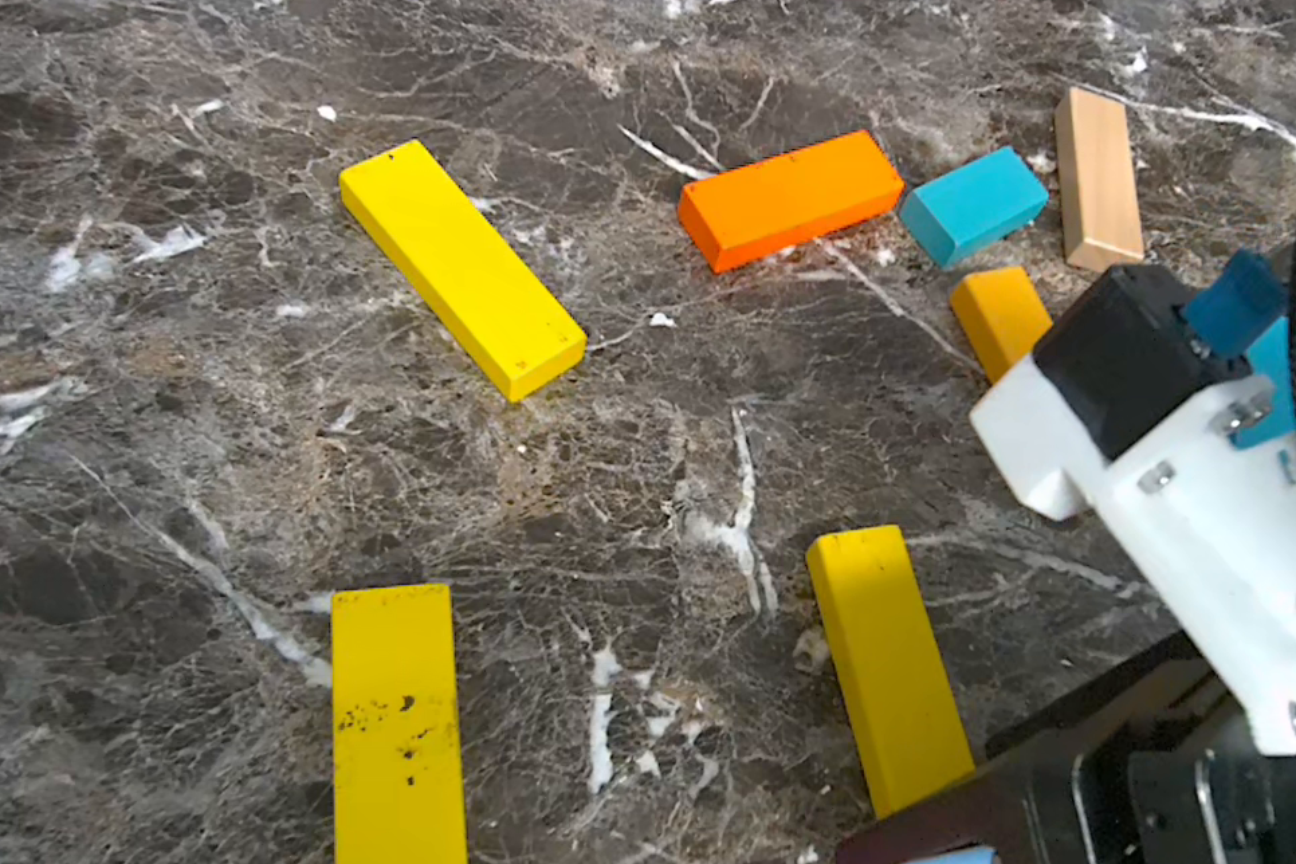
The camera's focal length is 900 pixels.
Q1. What's the physical length of the yellow block seen at (448, 248)? In millimeters, please. Answer in a sentence.
A1. In real life, the yellow block seen at (448, 248) is about 94 millimetres long.

Q2. How wide should I open the fingers to get around the yellow block seen at (448, 248)? In millimeters, please. Answer in a sentence.
A2. To grasp the yellow block seen at (448, 248), the gripper must open about 32 millimetres.

Q3. Which is closer: the yellow block seen at (448, 248), the orange block seen at (824, 187)? Answer in a sentence.
A3. Of the yellow block seen at (448, 248) and the orange block seen at (824, 187), the camera is closer to the yellow block.

Q4. Estimate depth: the yellow bar seen at (904, 718). In millimeters, please. Answer in a sentence.
A4. The distance from the camera to the yellow bar seen at (904, 718) is 266 millimetres.

